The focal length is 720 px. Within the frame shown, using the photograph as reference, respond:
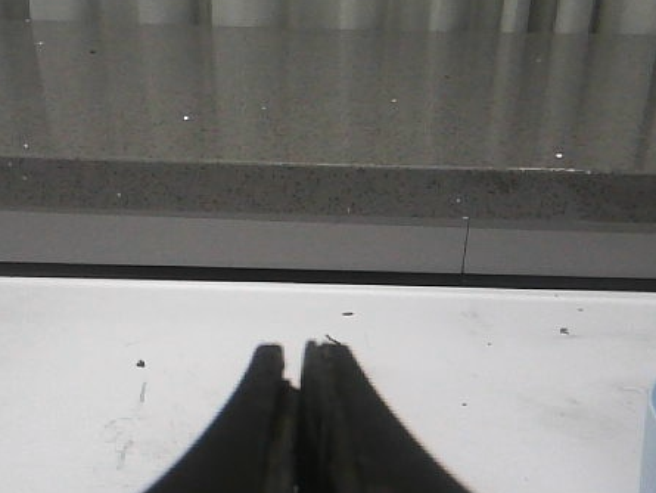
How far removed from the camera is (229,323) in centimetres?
48.9

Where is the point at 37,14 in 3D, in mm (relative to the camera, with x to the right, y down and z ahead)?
(-435, -348, 1070)

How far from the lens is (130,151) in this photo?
0.520m

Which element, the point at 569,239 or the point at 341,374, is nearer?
the point at 341,374

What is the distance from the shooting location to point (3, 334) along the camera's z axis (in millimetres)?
468

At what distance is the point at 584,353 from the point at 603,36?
0.719 m

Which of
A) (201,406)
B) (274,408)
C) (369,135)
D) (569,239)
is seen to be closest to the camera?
(274,408)

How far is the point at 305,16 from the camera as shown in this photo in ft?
3.630

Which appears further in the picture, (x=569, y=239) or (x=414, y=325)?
(x=569, y=239)

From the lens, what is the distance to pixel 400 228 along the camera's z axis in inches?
20.84

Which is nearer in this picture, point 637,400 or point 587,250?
point 637,400

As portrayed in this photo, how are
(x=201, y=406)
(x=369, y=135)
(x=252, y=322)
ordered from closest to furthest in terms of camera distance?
(x=201, y=406), (x=252, y=322), (x=369, y=135)

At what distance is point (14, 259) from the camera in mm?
543

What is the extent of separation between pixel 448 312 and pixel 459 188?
0.088 meters

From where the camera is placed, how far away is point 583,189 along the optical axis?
0.510 meters

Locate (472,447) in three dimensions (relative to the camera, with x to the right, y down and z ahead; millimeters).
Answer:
(76, 106, 387)

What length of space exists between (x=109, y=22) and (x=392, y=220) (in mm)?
726

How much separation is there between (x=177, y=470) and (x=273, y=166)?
43.3 centimetres

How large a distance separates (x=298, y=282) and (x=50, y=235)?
18.8 centimetres

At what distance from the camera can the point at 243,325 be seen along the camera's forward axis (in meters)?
0.487

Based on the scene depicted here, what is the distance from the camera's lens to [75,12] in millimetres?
1079

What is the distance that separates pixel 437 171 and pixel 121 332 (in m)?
0.241

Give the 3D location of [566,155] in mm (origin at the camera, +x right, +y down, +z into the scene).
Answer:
(175, -67, 537)
